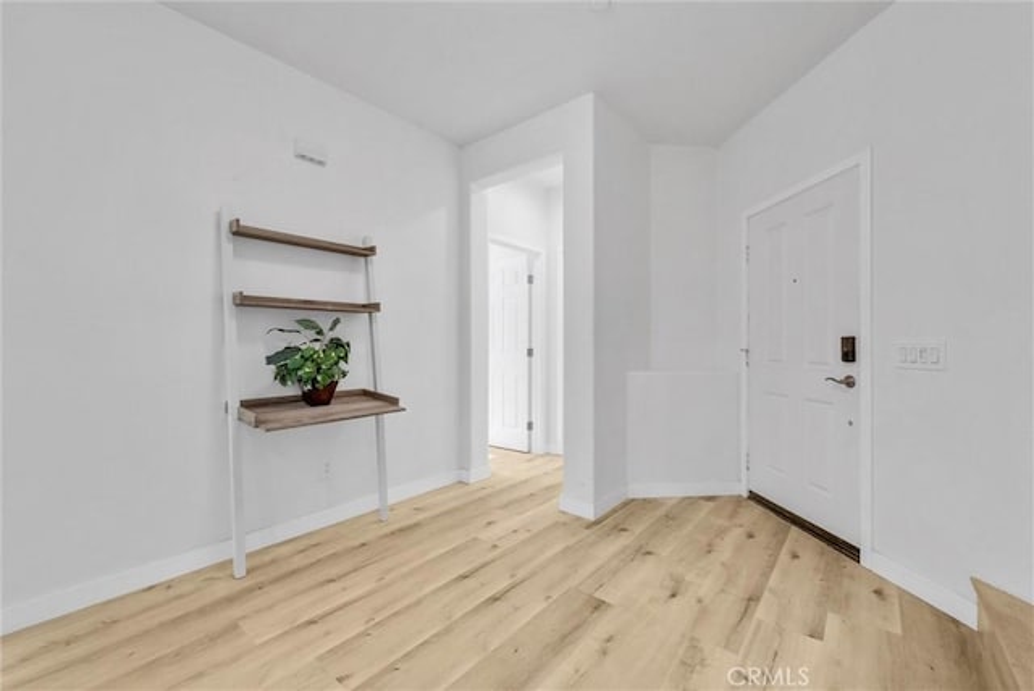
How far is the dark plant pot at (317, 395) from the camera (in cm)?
246.1
